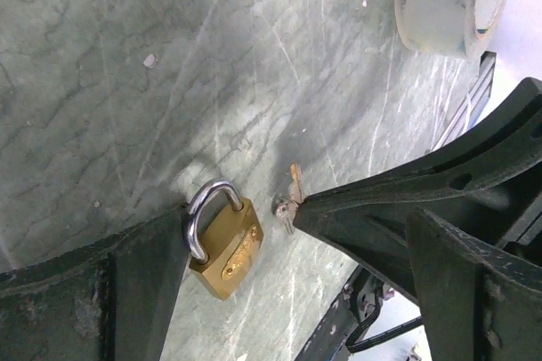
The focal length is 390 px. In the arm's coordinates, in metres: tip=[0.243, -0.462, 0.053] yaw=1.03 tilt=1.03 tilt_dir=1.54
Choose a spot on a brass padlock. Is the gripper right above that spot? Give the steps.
Brass padlock: at (225, 249)
Where the gripper would land: (239, 187)
Error right in the picture ≈ -0.017 m
Error up in the picture ≈ -0.018 m
Picture right, in the arm's axes = (cos(yaw), sin(yaw)) = (cos(1.03), sin(1.03)) = (0.515, 0.857)
Picture up, in the arm's axes = (-sin(yaw), cos(yaw)) = (-0.857, 0.515)
Move = error right * picture right + error up * picture up = -0.017 * (0.515, 0.857) + (-0.018) * (-0.857, 0.515) = (0.007, -0.024) m
Goal = tip + move = (0.243, -0.462) + (0.007, -0.024) = (0.250, -0.486) m
Length of the move = sqrt(0.007^2 + (-0.024)^2) = 0.025 m
Lined up (within 0.02 m)? 0.025 >= 0.02, so no
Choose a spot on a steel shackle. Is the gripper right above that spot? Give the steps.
Steel shackle: at (217, 185)
Where the gripper would land: (239, 187)
Error right in the picture ≈ -0.011 m
Error up in the picture ≈ 0.006 m
Picture right, in the arm's axes = (cos(yaw), sin(yaw)) = (cos(1.03), sin(1.03)) = (0.515, 0.857)
Picture up, in the arm's axes = (-sin(yaw), cos(yaw)) = (-0.857, 0.515)
Move = error right * picture right + error up * picture up = -0.011 * (0.515, 0.857) + 0.006 * (-0.857, 0.515) = (-0.011, -0.006) m
Goal = tip + move = (0.243, -0.462) + (-0.011, -0.006) = (0.232, -0.468) m
Length of the move = sqrt((-0.011)^2 + (-0.006)^2) = 0.013 m
Lined up (within 0.02 m)? 0.013 < 0.02, so yes
